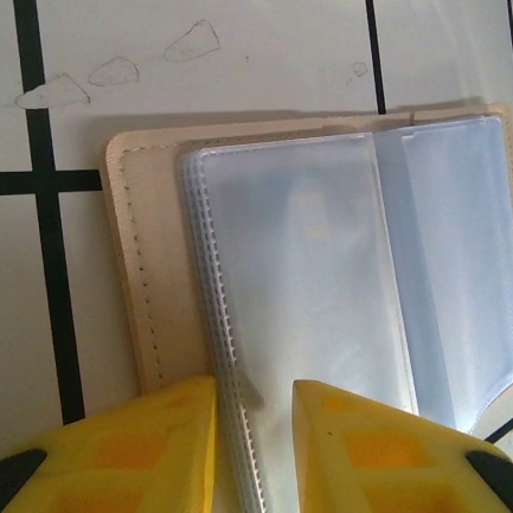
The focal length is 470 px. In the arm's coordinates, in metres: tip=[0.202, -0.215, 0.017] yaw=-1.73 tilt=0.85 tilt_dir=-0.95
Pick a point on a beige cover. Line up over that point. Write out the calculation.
Beige cover: pixel (136, 276)
Where the gripper would land: (244, 399)
Error right in the image ≈ -0.022 m
Error up in the image ≈ 0.026 m
Image right, in the arm's axes = (cos(yaw), sin(yaw)) = (cos(-1.73), sin(-1.73)) = (-0.159, -0.987)
Image up, in the arm's axes = (-sin(yaw), cos(yaw)) = (0.987, -0.159)
Move = error right × image right + error up × image up = -0.022 × (-0.159, -0.987) + 0.026 × (0.987, -0.159) = (0.029, 0.018) m
New position = tip + move = (0.202, -0.215) + (0.029, 0.018) = (0.231, -0.197) m
Length of the move = √(0.029² + 0.018²) = 0.034 m
Lined up to begin with (within 0.02 m)? 0.034 ≥ 0.02, so no
